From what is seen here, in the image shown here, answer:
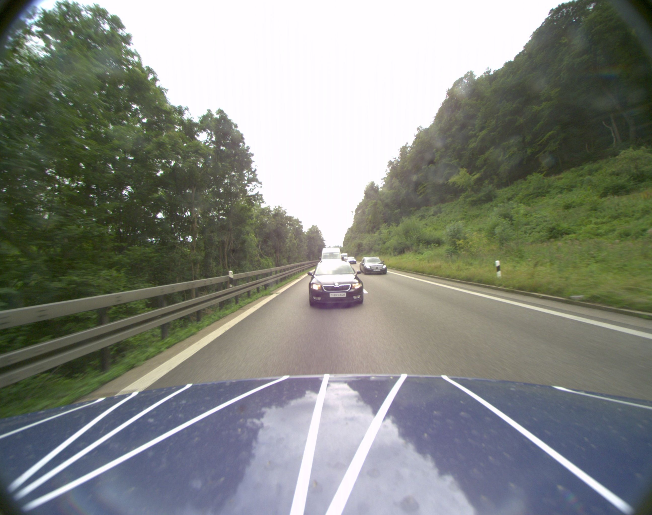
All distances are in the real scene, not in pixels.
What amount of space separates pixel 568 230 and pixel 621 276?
2134 centimetres

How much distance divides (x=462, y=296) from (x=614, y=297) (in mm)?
3613

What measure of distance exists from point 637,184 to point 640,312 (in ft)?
138

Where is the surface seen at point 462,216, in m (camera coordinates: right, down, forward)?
(31.73, -10.22, 53.64)

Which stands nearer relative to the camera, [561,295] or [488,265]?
[561,295]

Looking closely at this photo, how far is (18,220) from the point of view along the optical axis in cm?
552

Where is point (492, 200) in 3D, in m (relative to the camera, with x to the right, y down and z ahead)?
(40.25, -14.52, 55.69)

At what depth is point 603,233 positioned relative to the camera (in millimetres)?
19793

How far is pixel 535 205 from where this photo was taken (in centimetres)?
4206

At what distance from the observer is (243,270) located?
21161mm

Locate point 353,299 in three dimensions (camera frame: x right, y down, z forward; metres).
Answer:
(1.01, 1.51, 8.83)

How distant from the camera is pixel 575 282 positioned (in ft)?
23.0

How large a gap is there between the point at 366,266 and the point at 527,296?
13068 mm

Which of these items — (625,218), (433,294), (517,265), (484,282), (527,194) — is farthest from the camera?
(527,194)

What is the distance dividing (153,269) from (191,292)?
25.7 feet

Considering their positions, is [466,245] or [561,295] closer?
[561,295]

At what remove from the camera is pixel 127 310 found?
3953 mm

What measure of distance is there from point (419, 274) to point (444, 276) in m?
3.65

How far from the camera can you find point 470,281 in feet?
36.5

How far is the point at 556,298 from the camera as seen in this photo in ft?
22.7

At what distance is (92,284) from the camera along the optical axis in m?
5.76

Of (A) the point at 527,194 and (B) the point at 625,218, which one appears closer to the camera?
(B) the point at 625,218

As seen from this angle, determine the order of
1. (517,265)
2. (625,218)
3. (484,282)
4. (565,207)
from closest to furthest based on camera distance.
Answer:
(484,282) → (517,265) → (625,218) → (565,207)
